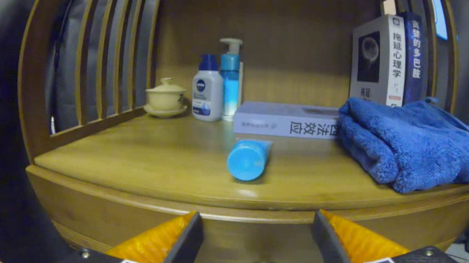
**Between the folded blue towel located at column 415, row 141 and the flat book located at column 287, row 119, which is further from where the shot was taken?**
The flat book sits farther back.

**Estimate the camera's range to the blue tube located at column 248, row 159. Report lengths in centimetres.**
Somewhere near 17.7 cm.

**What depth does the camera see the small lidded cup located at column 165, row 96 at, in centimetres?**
38.3 cm or so.

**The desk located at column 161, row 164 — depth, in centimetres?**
It's about 20.3 cm away.

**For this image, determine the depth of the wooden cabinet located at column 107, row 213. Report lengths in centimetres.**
14.4 cm.

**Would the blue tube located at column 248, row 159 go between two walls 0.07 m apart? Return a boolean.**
true

